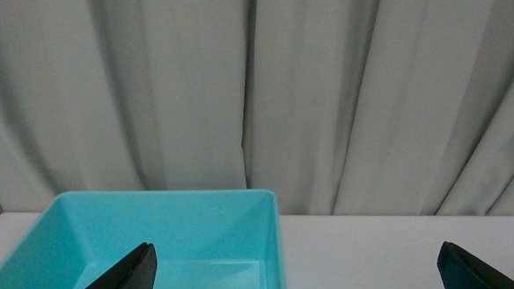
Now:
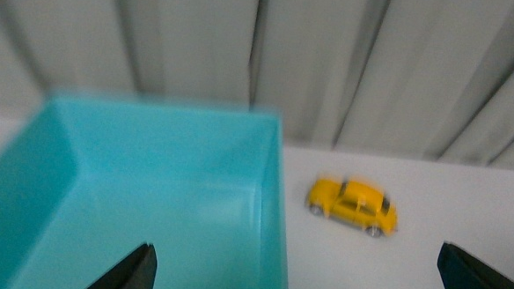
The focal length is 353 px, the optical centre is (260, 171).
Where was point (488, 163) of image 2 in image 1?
[486, 212]
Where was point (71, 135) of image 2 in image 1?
[79, 225]
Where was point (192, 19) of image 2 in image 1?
[187, 110]
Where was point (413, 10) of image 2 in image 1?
[384, 83]
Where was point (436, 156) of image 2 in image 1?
[434, 210]
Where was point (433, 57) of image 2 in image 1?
[411, 121]
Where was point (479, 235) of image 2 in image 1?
hidden
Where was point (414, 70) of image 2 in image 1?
[396, 133]
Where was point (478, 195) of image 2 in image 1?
[481, 245]
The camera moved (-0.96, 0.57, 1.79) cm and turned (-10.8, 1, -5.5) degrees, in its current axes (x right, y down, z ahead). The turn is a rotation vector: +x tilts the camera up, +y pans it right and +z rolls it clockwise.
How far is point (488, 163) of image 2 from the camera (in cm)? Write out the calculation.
Same point in image 1: (486, 212)
Lens distortion: small
With the camera's turn undone = (486, 212) rotated by (10.8, -1, 5.5) degrees = (474, 166)
Shift in x = 474 - 488 = -14 px
Pixels from centre = 474 - 260 = 214 px
Depth = (focal length × move right - pixels from centre × move ahead) / shift = (353 × (-0.96) - 214 × 1.79) / (-14) = (-338.88 - 383.06) / (-14) = -721.94 / (-14) = 51.6 cm
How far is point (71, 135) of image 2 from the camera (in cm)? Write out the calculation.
Same point in image 1: (79, 225)
Lens distortion: small
With the camera's turn undone = (79, 225) rotated by (10.8, -1, 5.5) degrees = (71, 140)
Shift in y = 140 - 135 = 5 px, too small to triangulate
Estimated depth ≈ 38.8 cm
